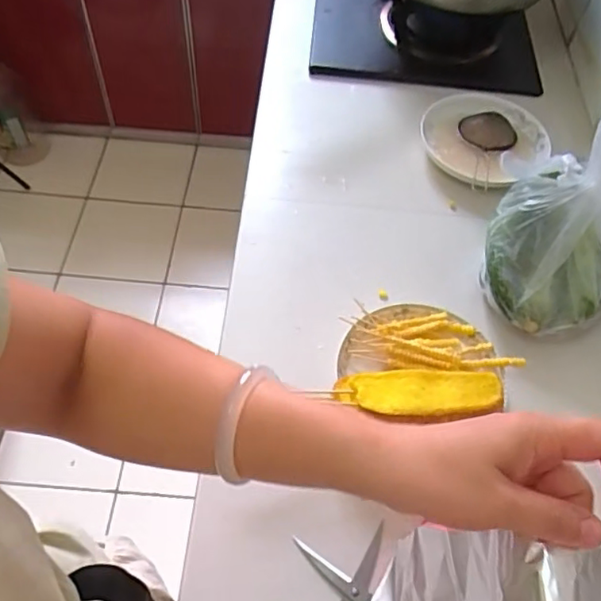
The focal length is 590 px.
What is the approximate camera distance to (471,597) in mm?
325

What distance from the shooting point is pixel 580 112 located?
3.507 ft

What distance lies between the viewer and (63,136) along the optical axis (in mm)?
2060

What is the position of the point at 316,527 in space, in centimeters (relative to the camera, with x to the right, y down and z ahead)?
(1.6, 23.1, 58.4)

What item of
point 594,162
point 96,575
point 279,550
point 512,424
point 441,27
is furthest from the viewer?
point 441,27

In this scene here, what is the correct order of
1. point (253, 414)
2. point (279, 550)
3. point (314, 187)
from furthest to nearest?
1. point (314, 187)
2. point (279, 550)
3. point (253, 414)

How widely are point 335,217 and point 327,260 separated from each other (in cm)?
6.4

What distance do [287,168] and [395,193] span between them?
0.574 feet

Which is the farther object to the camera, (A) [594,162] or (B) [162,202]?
(B) [162,202]

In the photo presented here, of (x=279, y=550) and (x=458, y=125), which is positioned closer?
(x=279, y=550)

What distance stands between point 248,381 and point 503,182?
2.165 feet

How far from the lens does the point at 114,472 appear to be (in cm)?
137.8

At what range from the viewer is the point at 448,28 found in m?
1.067

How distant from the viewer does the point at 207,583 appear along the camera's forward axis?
0.558 metres

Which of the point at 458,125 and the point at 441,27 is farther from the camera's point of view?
the point at 441,27

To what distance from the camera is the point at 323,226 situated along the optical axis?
0.885 metres

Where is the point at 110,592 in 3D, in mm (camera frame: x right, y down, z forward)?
(-127, 196, 383)

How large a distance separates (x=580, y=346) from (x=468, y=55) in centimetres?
62.8

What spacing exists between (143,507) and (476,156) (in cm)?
101.0

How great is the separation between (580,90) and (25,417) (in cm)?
113.5

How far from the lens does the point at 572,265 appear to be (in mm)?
703

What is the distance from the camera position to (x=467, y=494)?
10.66 inches

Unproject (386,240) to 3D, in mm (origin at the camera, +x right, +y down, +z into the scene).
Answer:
(129, -88, 883)
